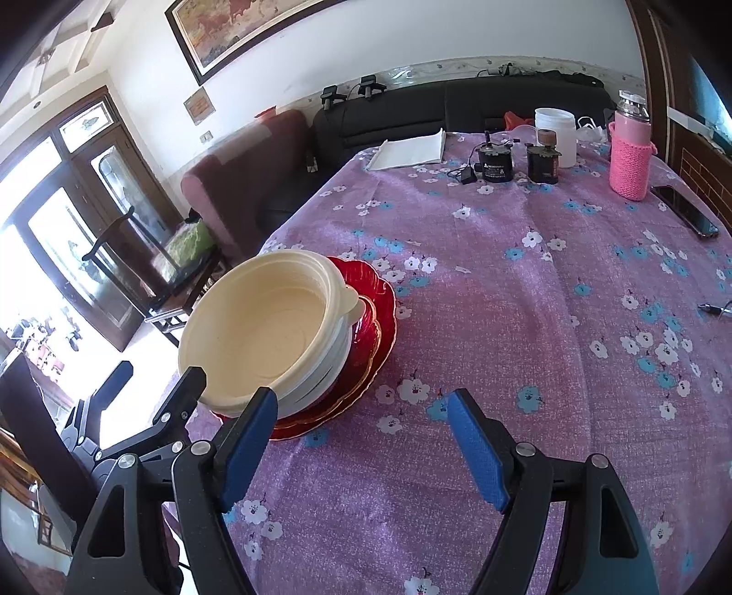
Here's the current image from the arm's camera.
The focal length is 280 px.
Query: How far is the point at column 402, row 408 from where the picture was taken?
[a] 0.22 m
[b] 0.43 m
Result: a
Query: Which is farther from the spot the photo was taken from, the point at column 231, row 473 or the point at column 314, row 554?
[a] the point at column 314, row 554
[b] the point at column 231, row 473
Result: a
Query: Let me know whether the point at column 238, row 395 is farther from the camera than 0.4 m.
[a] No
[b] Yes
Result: a
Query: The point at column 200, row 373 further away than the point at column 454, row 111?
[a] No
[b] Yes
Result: a
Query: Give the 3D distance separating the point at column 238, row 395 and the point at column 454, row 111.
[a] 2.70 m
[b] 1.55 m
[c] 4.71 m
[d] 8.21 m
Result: b
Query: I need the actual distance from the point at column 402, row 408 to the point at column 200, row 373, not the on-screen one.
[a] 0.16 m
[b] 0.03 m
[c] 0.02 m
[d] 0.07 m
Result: a
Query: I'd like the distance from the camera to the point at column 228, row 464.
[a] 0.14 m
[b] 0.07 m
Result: b
